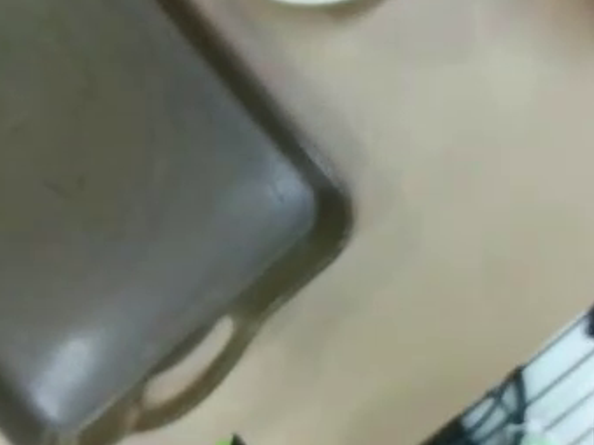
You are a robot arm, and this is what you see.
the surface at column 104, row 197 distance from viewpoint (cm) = 35.5
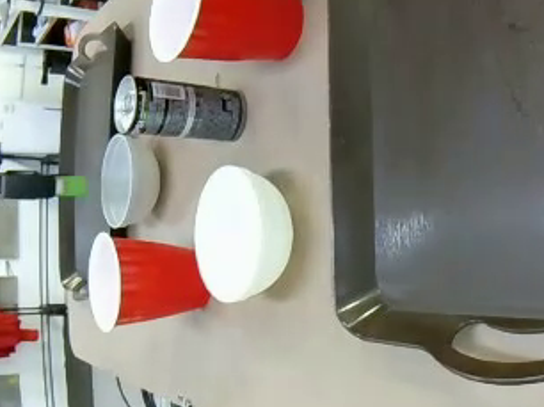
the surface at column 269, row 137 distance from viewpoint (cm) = 57.8
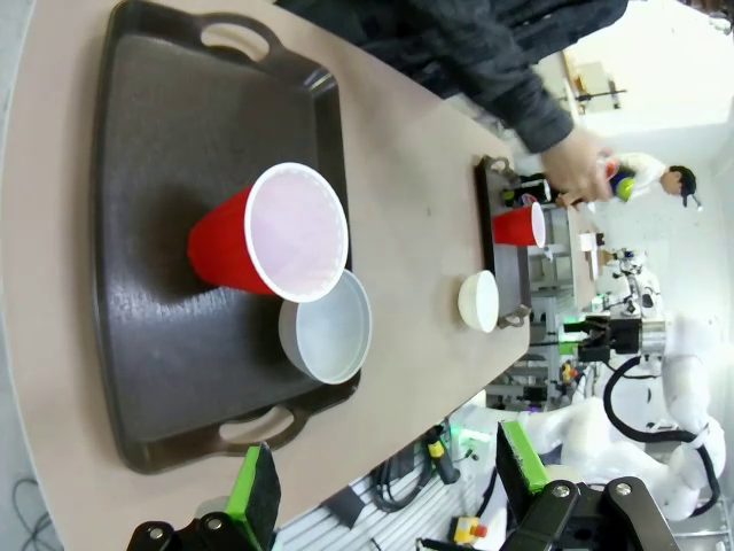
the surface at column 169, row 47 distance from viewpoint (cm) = 32.0
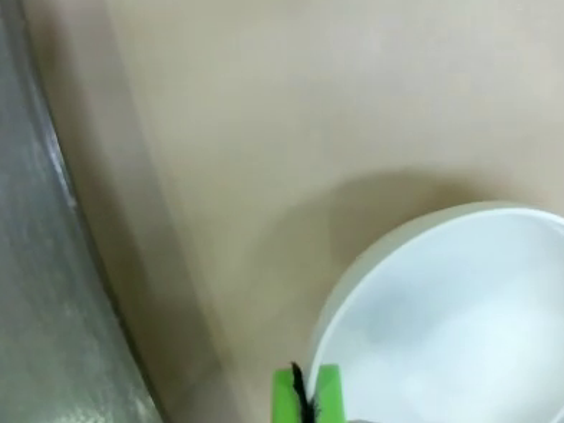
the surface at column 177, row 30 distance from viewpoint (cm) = 15.5
